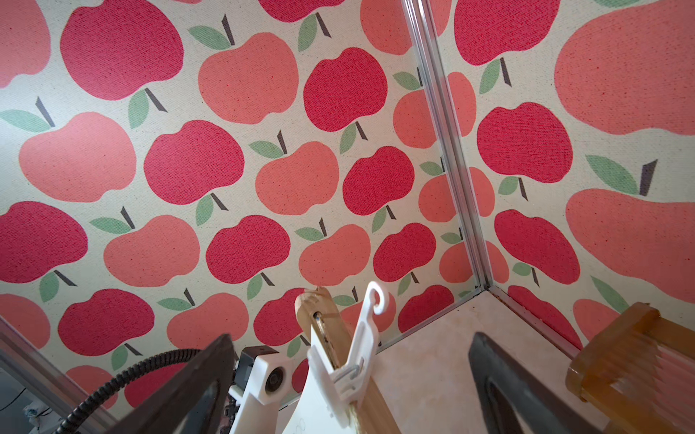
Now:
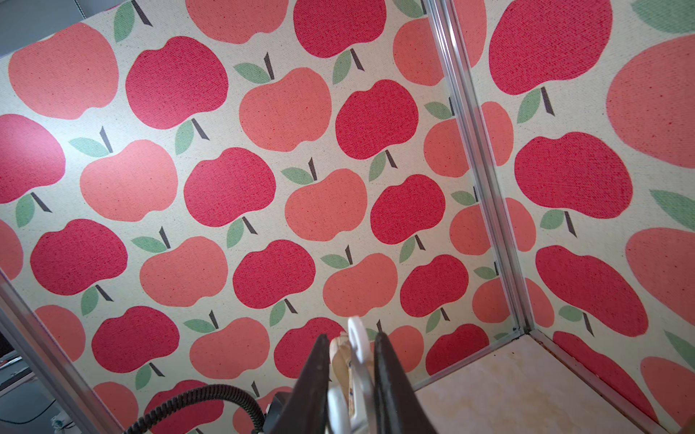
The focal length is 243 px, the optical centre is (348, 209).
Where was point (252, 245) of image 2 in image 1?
[224, 221]
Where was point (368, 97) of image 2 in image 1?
[336, 66]
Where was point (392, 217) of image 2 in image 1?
[364, 188]
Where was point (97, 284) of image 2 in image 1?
[55, 270]
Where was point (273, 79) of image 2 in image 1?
[233, 45]
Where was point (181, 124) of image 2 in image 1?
[133, 94]
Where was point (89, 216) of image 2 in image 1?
[36, 198]
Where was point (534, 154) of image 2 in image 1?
[494, 124]
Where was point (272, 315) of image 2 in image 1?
[249, 288]
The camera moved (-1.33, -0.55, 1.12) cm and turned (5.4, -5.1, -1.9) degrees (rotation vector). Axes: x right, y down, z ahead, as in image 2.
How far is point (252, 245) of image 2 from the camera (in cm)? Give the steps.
In image 1: (224, 221)
Lens distortion: small
Corrected for the turn = (224, 221) rotated by (-5.4, 5.1, 1.9) degrees = (249, 240)
Disparity in y = 240 − 245 = -5 px, too small to triangulate
Estimated depth ≈ 54.6 cm
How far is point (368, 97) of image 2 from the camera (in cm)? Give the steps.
In image 1: (336, 66)
Lens distortion: small, but non-square pixels can throw off triangulation
Estimated depth ≈ 51.9 cm
